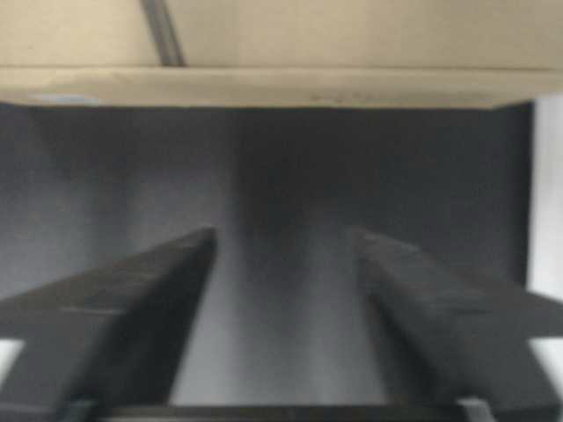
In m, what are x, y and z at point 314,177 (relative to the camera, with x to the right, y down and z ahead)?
(0.016, -0.018, 0.251)

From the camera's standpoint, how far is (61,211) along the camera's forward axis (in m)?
0.254

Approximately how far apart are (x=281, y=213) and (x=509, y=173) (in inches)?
3.98

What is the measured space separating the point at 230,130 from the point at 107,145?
5.5 centimetres

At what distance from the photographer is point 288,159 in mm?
250

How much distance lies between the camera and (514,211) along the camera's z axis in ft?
0.821

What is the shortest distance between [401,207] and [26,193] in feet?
0.544

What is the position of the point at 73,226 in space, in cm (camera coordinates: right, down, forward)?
(-9.1, 0.3, 25.5)

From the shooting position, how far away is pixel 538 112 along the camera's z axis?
24.4 centimetres

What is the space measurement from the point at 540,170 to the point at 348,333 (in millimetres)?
109

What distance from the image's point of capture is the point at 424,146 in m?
0.249

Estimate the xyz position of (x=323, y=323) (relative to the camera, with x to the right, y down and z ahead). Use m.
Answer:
(0.020, 0.047, 0.257)

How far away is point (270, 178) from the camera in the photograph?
9.89 inches

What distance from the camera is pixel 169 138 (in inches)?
9.84

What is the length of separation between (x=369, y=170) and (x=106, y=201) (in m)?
0.117

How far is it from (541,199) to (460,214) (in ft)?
0.111

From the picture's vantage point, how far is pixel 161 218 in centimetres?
25.4

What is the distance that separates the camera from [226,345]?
0.259 metres
